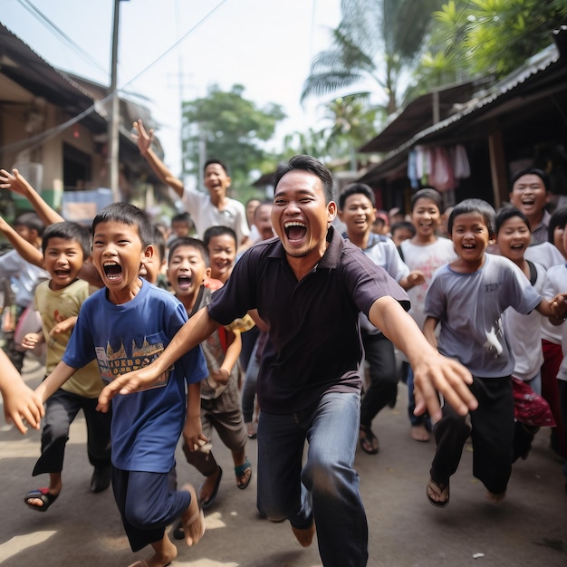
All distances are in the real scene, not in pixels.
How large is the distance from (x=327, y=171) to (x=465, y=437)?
1617mm

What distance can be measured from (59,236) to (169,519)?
191 centimetres

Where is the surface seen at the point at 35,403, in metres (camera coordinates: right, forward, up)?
(-0.97, 2.01, -0.47)

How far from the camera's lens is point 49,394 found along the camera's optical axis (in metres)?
2.47

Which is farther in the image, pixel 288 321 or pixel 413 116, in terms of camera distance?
pixel 413 116

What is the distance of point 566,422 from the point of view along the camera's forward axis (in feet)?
10.4

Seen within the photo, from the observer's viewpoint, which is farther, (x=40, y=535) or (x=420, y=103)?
(x=420, y=103)

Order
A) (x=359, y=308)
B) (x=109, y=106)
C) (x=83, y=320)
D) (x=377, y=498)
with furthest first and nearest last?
(x=109, y=106), (x=377, y=498), (x=83, y=320), (x=359, y=308)

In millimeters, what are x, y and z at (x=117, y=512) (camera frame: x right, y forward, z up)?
(-1019, 3133, -1403)

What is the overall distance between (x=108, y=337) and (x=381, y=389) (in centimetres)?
211

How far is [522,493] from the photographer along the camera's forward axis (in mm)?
3221

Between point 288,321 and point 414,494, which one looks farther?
point 414,494

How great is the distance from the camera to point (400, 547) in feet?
8.82

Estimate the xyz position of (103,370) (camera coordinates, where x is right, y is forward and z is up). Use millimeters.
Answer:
(-936, 2660, -455)

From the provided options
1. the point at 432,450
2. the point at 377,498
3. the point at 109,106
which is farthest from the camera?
the point at 109,106

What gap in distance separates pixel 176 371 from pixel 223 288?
1.70 ft

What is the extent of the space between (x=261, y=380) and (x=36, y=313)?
2768mm

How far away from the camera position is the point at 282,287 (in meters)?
2.45

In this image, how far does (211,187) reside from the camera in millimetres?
5297

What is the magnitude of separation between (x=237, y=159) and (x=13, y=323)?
33.6 m

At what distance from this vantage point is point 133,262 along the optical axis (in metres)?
2.57

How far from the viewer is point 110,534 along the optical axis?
2.88 meters

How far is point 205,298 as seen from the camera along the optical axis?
3432mm
